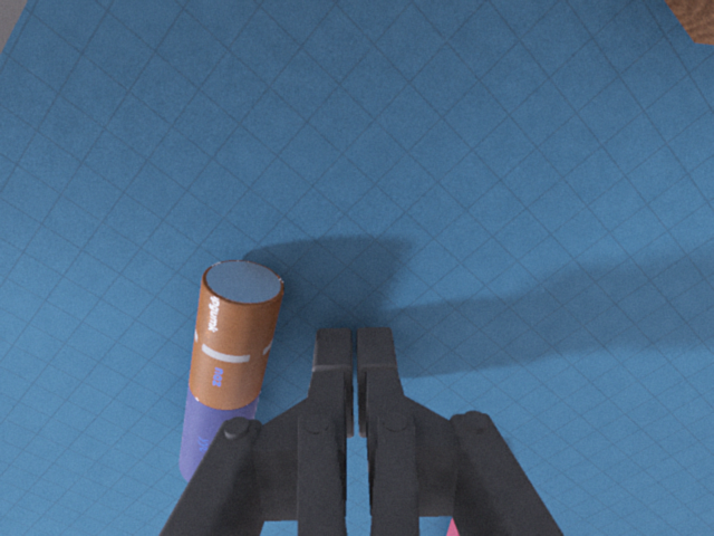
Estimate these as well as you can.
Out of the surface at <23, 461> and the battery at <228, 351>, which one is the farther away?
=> the surface at <23, 461>
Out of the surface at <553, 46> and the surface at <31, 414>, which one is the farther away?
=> the surface at <31, 414>
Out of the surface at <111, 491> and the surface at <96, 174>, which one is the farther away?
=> the surface at <111, 491>
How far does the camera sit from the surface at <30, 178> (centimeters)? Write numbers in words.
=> ten centimetres
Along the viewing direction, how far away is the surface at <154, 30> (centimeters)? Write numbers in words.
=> eight centimetres
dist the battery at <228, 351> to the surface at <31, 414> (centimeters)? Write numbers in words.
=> eight centimetres
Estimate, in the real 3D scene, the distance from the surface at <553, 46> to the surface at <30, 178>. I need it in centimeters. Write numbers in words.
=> eleven centimetres
